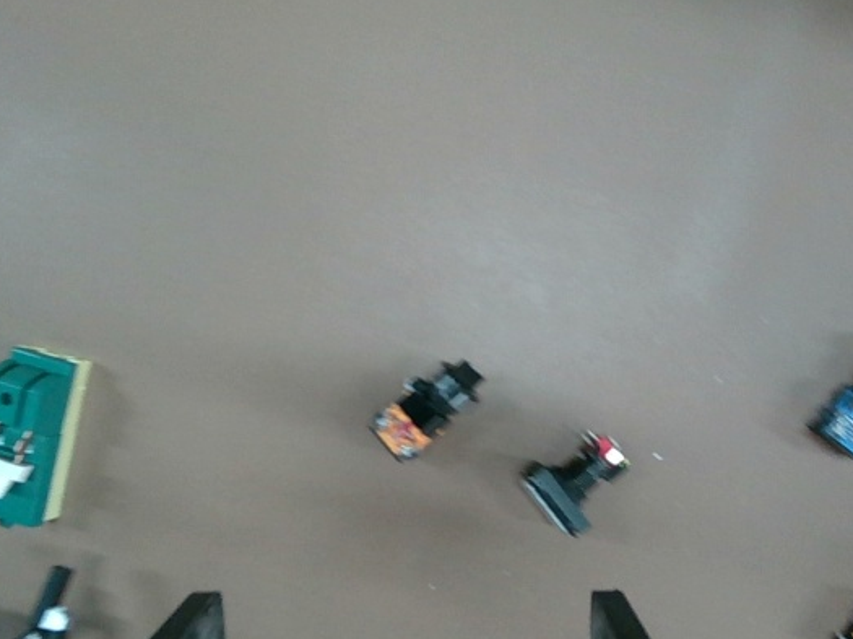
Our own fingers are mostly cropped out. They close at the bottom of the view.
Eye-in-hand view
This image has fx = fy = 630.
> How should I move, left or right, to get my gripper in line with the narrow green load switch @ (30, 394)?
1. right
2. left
2
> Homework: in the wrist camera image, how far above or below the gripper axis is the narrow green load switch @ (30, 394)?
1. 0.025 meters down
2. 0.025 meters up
2
